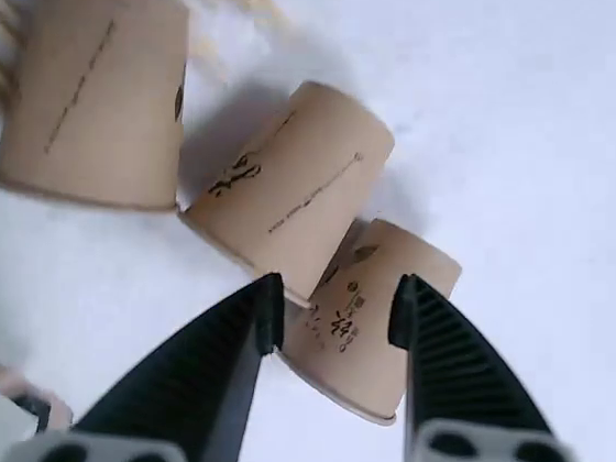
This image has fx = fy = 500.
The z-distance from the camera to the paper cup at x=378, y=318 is 23 centimetres.
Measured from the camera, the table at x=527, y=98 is 30 centimetres away.
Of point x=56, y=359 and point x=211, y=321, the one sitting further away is point x=56, y=359.
